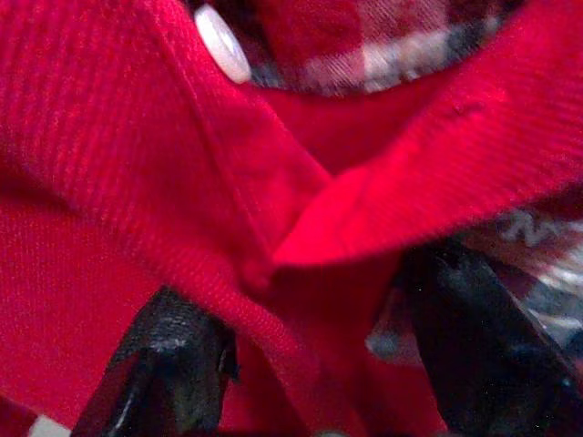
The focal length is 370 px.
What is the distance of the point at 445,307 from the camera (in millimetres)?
68

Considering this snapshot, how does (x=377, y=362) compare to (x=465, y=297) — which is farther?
(x=377, y=362)

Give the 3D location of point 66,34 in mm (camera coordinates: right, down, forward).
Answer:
(-33, -28, 53)

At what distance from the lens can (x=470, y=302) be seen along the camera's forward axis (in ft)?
0.211

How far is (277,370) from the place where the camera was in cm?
8.6

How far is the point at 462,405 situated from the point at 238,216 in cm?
5.5

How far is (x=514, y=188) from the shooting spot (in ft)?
0.192

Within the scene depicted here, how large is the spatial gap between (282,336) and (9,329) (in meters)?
0.079

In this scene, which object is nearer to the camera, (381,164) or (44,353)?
(381,164)

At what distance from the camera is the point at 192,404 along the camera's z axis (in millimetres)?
66

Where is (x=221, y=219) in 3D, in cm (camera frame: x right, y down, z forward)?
(-1.5, -0.1, 7.5)

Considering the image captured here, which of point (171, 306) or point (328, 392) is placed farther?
point (328, 392)

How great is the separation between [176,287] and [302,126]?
1.80 inches

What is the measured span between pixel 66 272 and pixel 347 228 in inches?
2.98

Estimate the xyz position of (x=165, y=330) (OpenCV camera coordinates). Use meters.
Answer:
(-0.022, 0.018, 0.062)

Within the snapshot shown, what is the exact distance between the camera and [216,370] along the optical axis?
7.0 centimetres

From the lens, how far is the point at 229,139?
6.9 cm

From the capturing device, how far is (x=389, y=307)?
0.102m

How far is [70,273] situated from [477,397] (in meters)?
0.099

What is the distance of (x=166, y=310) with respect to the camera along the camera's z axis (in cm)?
6.5
